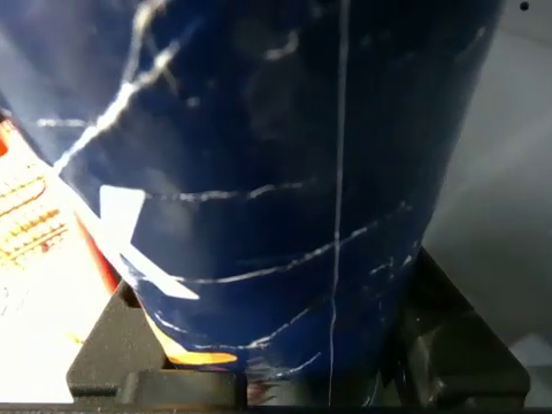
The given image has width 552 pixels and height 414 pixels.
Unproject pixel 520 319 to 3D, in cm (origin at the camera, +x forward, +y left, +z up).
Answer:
(15.6, -9.7, -4.5)

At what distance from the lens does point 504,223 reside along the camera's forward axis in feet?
0.601

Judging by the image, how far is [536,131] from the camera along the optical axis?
215 mm

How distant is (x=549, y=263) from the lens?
16.8 cm

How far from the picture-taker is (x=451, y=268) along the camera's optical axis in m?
0.174

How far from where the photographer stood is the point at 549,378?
0.466 ft

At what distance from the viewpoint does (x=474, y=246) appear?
0.585ft

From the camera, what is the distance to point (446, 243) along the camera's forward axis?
0.182 m

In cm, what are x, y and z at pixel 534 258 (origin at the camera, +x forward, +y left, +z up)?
(17.1, -11.2, -2.2)

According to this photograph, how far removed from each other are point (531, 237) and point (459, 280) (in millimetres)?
40

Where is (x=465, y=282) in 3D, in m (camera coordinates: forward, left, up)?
(0.169, -0.082, -0.033)

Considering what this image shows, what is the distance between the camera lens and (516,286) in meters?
0.164

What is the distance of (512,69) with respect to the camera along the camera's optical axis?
0.246 meters
